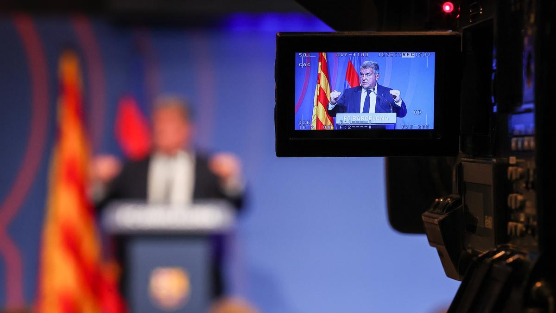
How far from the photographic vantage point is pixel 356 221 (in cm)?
848

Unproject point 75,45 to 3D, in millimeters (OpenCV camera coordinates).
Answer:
(-1353, -742, 8406)

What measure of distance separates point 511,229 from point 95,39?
6.31m

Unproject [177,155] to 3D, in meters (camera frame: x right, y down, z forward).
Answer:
(-0.66, -0.01, 8.23)

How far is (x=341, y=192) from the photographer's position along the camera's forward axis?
853cm

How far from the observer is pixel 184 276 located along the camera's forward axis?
309 inches

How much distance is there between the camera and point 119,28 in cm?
841

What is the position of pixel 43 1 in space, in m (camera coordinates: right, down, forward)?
(-1.54, -1.02, 8.30)

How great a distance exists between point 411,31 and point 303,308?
5.73 m

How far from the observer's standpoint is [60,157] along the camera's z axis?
26.9 feet

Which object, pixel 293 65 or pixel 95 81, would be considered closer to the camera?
pixel 293 65

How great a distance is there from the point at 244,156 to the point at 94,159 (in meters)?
1.03

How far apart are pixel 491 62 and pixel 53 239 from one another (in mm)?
5842

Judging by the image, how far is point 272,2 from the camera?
25.6 feet

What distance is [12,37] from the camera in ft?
27.6

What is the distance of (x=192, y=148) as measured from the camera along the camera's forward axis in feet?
27.7

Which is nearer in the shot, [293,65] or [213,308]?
[293,65]

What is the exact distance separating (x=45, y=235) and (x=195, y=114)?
1298mm

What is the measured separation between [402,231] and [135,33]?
17.5 ft

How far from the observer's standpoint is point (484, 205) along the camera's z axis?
2.56m
